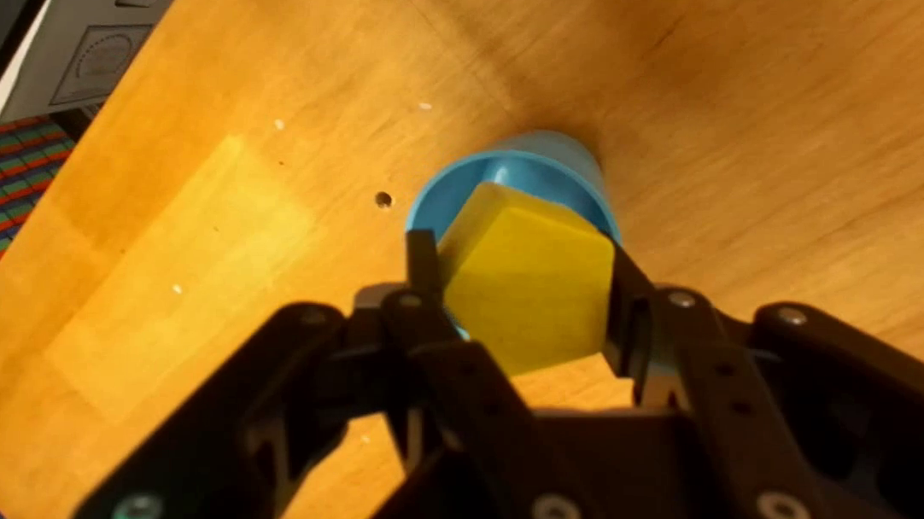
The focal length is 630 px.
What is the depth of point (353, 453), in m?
0.40
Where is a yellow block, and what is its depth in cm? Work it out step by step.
Position in the image: (524, 254)
Edges: (443, 272), (609, 291)
Size in the image = √((609 − 443)² + (291 − 272)²) = 167 px
Real size ≈ 3.8 cm
Distance = focal length × real size / size in the image = 630 × 3.8 / 167 = 14.3 cm
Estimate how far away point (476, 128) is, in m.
0.29
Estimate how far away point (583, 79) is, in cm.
26.6
